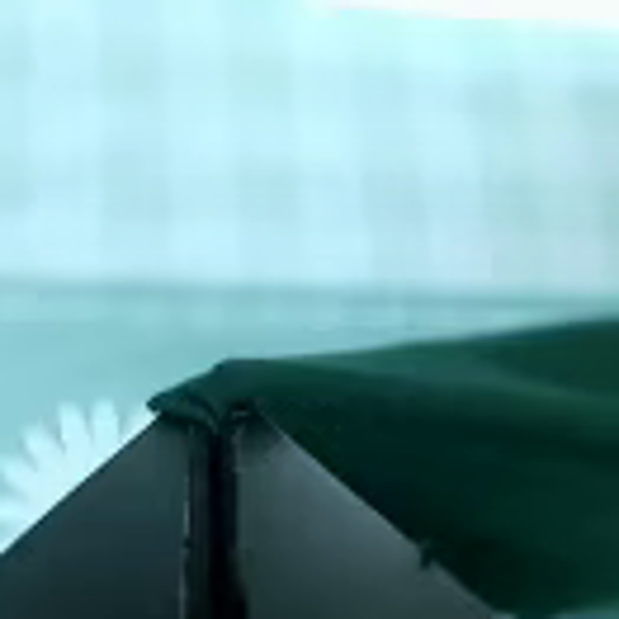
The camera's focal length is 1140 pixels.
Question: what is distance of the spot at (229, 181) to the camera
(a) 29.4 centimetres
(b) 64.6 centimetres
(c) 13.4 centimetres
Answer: b

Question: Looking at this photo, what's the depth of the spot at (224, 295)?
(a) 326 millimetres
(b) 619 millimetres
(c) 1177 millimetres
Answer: b

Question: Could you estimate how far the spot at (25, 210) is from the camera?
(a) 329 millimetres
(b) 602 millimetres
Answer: b

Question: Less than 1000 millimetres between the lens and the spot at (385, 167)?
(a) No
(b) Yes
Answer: b

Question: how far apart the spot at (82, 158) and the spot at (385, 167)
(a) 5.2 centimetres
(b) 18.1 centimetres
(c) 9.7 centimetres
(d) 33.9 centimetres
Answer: b

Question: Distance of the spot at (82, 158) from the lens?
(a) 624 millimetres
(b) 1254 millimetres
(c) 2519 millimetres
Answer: a

